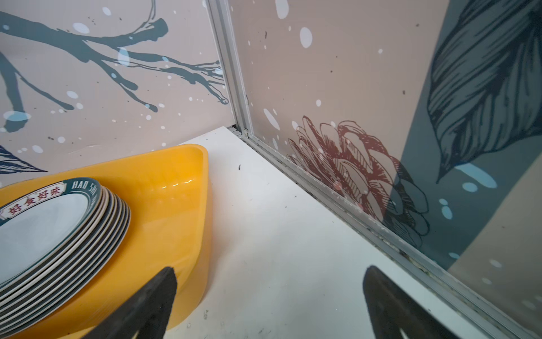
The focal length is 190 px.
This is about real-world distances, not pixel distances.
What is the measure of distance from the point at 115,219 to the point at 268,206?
211 millimetres

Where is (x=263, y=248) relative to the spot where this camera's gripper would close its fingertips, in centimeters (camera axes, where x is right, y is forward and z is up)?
(-0.8, 14.9, -4.8)

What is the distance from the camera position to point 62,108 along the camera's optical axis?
36.3 centimetres

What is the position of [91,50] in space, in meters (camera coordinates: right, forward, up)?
(-0.333, 0.353, 0.202)

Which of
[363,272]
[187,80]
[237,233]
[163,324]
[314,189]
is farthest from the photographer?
[187,80]

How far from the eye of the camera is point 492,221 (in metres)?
0.18

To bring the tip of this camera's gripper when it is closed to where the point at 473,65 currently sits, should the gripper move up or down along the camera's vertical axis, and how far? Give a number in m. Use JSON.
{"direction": "up", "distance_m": 0.123}

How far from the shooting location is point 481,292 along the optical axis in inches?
8.10

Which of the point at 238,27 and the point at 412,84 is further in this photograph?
the point at 238,27

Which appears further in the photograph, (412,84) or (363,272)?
(363,272)

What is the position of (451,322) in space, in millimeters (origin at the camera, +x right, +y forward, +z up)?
(160, 167, -129)

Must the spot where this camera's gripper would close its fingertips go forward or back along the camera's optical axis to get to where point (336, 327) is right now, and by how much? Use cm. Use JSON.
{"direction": "forward", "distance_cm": 8.0}

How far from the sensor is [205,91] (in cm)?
49.0

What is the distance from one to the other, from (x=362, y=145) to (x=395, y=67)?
0.10 meters

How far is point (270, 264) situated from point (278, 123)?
0.907ft

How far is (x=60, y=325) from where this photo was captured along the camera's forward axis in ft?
0.67

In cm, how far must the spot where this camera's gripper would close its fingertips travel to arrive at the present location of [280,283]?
13.6

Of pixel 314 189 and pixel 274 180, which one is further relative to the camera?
pixel 314 189

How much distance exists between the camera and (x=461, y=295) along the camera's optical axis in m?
0.21

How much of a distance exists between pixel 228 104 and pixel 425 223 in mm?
491

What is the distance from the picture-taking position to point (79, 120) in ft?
1.26

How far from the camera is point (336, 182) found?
343 mm

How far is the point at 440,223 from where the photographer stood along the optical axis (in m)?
0.22

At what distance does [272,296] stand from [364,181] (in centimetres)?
19.7

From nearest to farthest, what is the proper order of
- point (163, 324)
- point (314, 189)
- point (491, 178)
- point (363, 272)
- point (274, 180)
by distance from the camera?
point (163, 324) → point (491, 178) → point (363, 272) → point (274, 180) → point (314, 189)

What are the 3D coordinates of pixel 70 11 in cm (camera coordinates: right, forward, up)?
(-33.9, 32.1, 24.6)

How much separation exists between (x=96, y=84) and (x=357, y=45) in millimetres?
471
